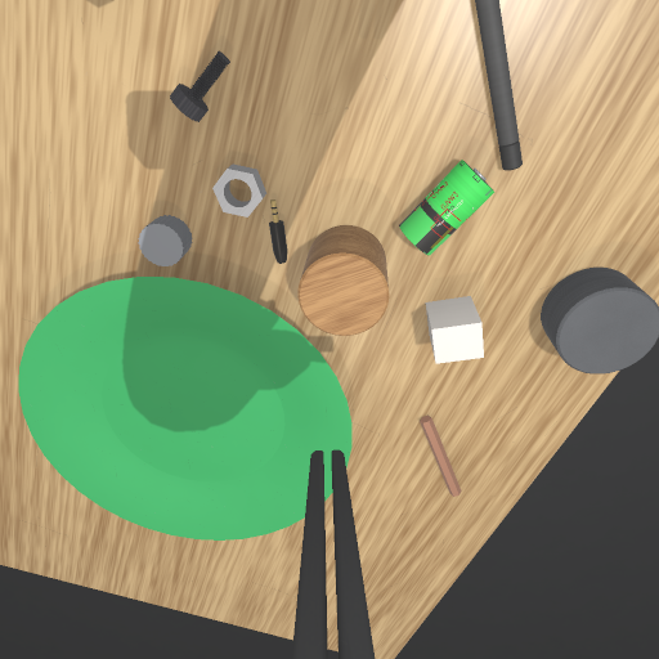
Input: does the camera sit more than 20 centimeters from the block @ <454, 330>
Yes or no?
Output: yes
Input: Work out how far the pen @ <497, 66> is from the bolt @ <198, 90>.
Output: around 15.5 centimeters
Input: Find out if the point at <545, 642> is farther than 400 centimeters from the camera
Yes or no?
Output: no
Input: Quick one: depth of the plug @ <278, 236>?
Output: around 30.2 centimeters
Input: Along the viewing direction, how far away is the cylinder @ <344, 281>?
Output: around 26.7 centimeters
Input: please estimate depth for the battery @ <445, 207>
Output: around 27.0 centimeters
